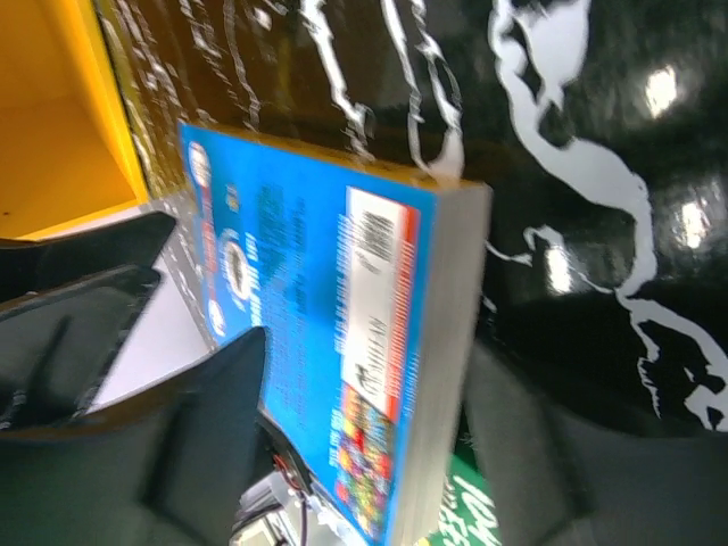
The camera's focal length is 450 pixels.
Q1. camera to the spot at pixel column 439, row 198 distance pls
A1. It's roughly 10.3 cm from the lens.

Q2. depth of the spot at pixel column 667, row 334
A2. That's 9.4 cm.

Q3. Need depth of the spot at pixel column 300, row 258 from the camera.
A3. Roughly 15.7 cm from the viewpoint.

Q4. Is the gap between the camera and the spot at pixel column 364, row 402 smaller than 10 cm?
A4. Nope.

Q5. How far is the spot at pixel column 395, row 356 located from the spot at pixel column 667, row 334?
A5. Roughly 6.4 cm.

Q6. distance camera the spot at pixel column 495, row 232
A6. Roughly 12.1 cm from the viewpoint.

